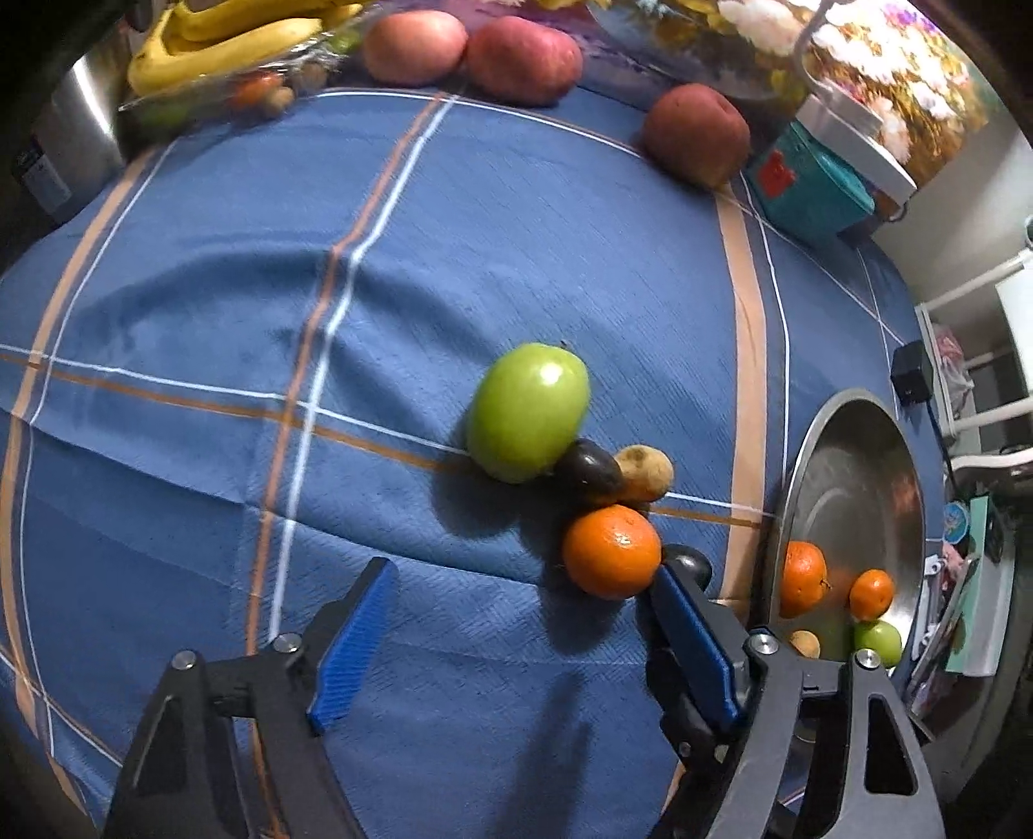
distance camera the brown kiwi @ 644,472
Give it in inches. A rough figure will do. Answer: 6 inches.
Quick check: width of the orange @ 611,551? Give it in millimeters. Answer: 36 millimeters.
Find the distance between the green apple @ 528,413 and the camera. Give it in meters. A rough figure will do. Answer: 0.13 meters.
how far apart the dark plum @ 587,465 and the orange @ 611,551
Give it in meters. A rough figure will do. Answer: 0.03 meters.
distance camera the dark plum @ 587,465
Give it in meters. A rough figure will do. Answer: 0.14 meters.
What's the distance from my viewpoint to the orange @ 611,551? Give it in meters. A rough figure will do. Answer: 0.13 meters.
